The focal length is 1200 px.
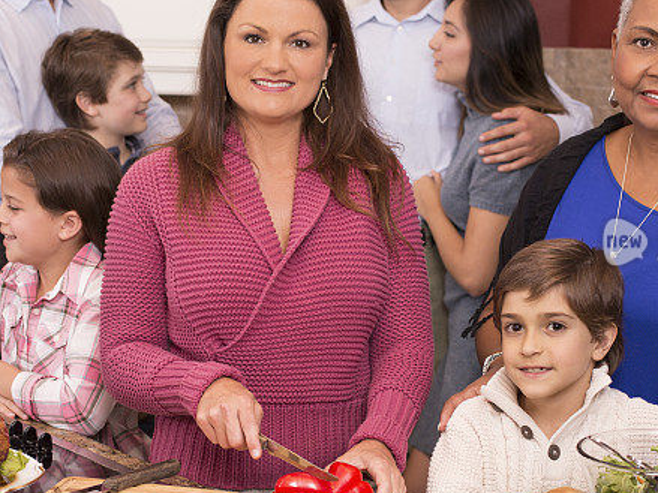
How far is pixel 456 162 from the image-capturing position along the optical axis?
296cm

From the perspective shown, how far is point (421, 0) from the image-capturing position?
11.2 feet

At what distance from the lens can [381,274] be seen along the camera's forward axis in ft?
5.91

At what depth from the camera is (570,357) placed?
1.67 meters

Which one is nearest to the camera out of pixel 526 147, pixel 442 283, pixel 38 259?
pixel 38 259

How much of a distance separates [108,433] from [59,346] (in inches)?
7.2

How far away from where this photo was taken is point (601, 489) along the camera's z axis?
1295mm

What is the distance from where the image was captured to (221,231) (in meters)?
1.74

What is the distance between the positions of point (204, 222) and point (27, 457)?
44cm

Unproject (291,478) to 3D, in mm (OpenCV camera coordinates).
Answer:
(-42, 263, 1357)

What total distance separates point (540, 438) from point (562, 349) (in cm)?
13

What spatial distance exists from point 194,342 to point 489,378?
0.44 m

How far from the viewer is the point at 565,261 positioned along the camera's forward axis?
1700mm

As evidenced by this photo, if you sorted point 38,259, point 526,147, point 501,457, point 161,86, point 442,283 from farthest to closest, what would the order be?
point 161,86 > point 442,283 > point 526,147 > point 38,259 > point 501,457

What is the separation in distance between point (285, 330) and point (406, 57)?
1.76 meters

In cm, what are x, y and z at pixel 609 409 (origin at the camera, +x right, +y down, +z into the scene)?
(40, 23, 169)

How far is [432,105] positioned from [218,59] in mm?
1574

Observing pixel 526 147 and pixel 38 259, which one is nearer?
pixel 38 259

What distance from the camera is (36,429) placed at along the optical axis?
5.20 ft

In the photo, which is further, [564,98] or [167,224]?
[564,98]

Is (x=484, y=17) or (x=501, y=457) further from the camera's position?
(x=484, y=17)

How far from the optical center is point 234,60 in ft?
5.73

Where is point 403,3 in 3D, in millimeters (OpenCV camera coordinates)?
(215, -695, 3418)
